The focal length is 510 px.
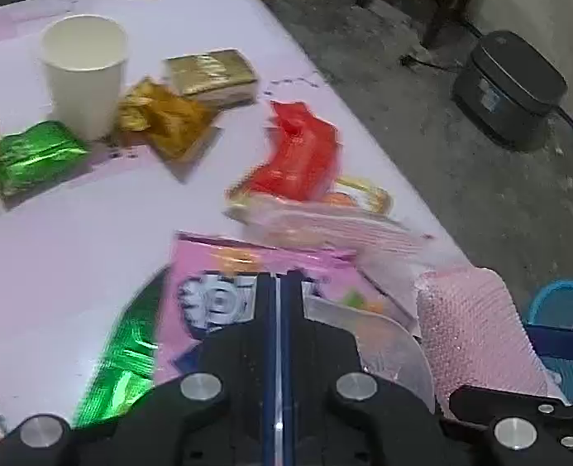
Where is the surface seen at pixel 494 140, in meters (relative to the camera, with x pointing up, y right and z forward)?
(0.238, 0.564, 1.279)

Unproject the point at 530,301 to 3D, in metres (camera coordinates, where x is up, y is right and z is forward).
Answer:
(-0.161, 0.524, 1.005)

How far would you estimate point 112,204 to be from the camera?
35.8 centimetres

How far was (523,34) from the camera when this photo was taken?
4.712 feet

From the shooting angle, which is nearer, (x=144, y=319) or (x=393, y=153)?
(x=144, y=319)

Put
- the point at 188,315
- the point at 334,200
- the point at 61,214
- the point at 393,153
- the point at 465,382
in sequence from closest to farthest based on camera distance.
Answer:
1. the point at 465,382
2. the point at 188,315
3. the point at 61,214
4. the point at 334,200
5. the point at 393,153

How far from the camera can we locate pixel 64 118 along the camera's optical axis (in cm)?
36.2

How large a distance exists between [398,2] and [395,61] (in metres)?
0.372

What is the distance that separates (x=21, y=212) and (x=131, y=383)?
6.10 inches

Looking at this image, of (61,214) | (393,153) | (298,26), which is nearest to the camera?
(61,214)

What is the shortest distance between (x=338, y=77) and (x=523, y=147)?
0.557 m

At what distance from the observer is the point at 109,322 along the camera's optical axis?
1.012ft

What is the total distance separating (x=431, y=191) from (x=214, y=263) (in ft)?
3.023

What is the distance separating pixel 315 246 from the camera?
30.0cm

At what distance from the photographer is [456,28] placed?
1.578 m

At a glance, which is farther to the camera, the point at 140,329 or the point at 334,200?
the point at 334,200

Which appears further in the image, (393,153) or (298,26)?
(298,26)

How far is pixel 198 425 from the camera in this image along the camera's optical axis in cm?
7.7

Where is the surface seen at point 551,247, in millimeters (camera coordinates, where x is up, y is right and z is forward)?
(-51, 636, 1110)

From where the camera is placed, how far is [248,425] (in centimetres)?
7.8

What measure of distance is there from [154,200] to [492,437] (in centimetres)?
33.1

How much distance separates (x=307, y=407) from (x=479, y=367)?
17.3cm

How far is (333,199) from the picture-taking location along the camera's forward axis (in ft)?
1.295
